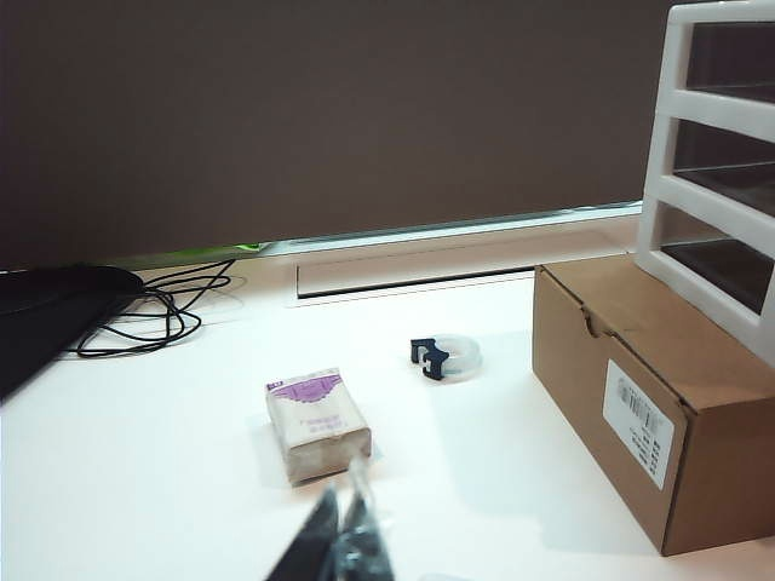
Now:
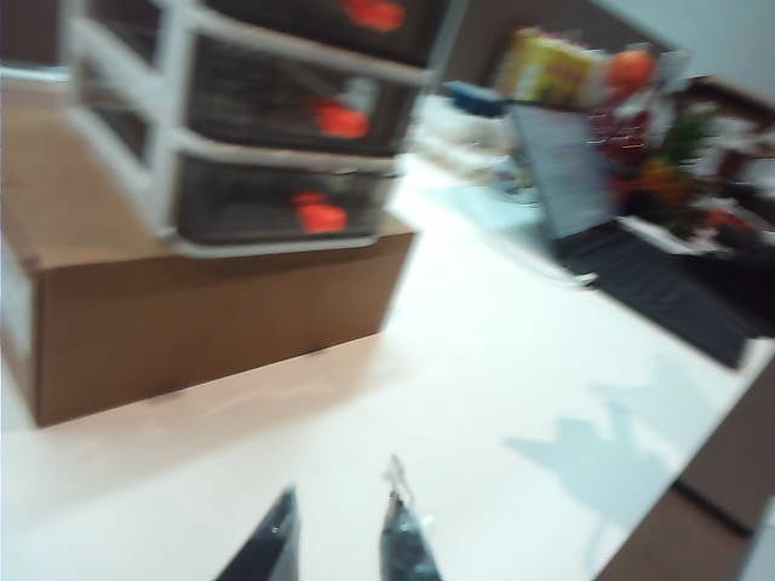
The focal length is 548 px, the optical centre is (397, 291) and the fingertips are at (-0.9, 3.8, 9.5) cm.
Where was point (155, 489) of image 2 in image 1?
out of view
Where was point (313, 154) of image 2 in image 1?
out of view
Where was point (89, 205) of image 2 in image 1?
[699, 342]
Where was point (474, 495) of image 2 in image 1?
out of view
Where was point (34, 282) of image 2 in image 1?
[684, 420]
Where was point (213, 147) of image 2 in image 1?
out of view
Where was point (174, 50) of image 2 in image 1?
out of view
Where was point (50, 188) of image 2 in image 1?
[661, 328]
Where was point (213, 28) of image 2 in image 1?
out of view
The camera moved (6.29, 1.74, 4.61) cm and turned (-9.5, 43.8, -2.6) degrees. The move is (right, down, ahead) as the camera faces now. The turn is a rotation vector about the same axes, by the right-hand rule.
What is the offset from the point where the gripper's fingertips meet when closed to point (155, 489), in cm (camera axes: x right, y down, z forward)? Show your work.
In image 1: out of view, so can't triangulate
Depth ≈ 25.6 cm
Right of the camera = (x - centre x) * depth / focal length = (155 - 397) * 25.6 / 548 = -11.3 cm
Down from the camera = (y - centre y) * depth / focal length = (489 - 291) * 25.6 / 548 = 9.2 cm
From the fingertips = (right, down, depth) - fingertips = (-11.3, 9.2, 25.6) - (-0.9, 3.8, 9.5) = (-10.4, 5.4, 16.1) cm
Between the fingers? no
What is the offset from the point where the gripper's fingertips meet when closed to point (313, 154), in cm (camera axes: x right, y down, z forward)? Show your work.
In image 1: out of view, so can't triangulate
Depth ≈ 28.5 cm
Right of the camera = (x - centre x) * depth / focal length = (313 - 397) * 28.5 / 548 = -4.4 cm
Down from the camera = (y - centre y) * depth / focal length = (154 - 291) * 28.5 / 548 = -7.1 cm
From the fingertips = (right, down, depth) - fingertips = (-4.4, -7.1, 28.5) - (-0.9, 3.8, 9.5) = (-3.5, -10.9, 19.0) cm
Between the fingers? no
